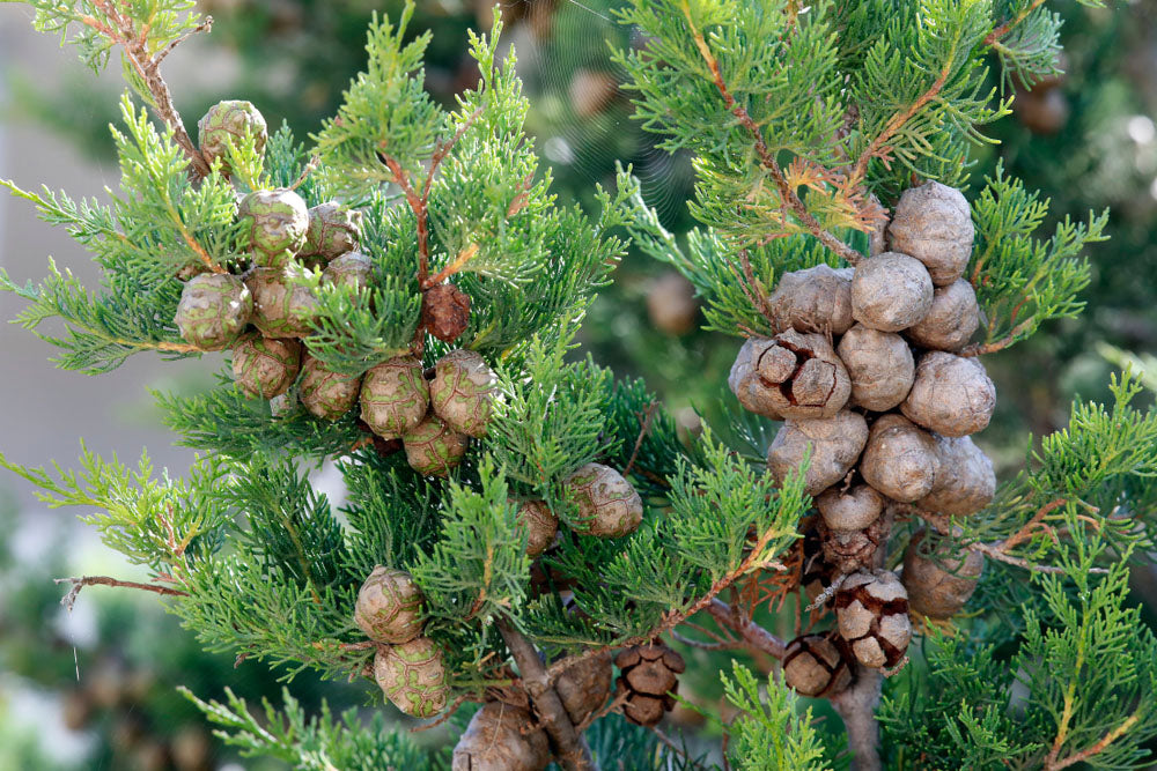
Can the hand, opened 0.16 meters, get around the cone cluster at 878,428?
Yes.
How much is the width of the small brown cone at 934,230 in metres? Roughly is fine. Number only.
0.03
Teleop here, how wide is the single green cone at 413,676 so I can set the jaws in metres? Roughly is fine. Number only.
0.02
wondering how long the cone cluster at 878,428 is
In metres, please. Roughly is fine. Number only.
0.14
